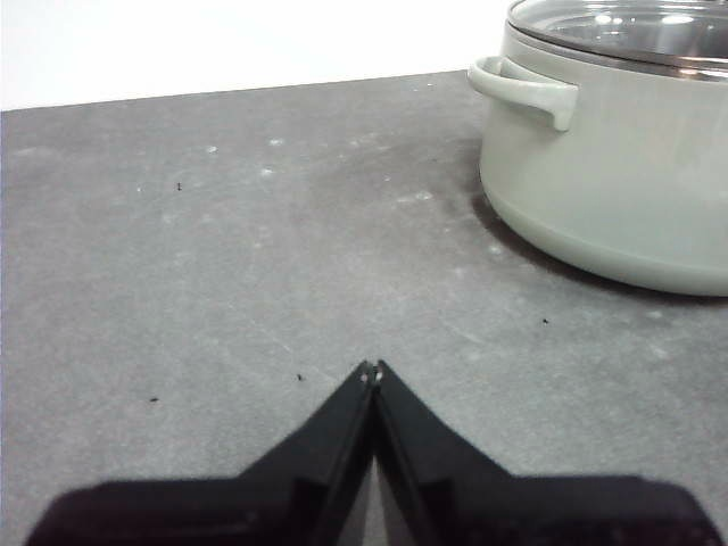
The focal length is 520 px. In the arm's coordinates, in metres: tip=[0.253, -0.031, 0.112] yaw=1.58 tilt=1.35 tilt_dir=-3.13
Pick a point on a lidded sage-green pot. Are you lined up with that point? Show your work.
Lidded sage-green pot: at (621, 171)
Spot straight below the gripper: below the image
Gap right in the image ≈ 0.131 m
Gap up in the image ≈ 0.163 m
Image right, in the arm's axes = (cos(yaw), sin(yaw)) = (cos(1.58), sin(1.58)) = (-0.009, 1.000)
Image up, in the arm's axes = (-sin(yaw), cos(yaw)) = (-1.000, -0.009)
Move = gap right * image right + gap up * image up = 0.131 * (-0.009, 1.000) + 0.163 * (-1.000, -0.009) = (-0.164, 0.130) m
Target = tip + move = (0.253, -0.031) + (-0.164, 0.130) = (0.089, 0.099) m
Length of the move = sqrt((-0.164)^2 + 0.130^2) = 0.209 m
Lined up (within 0.02 m)? 0.209 >= 0.02, so no
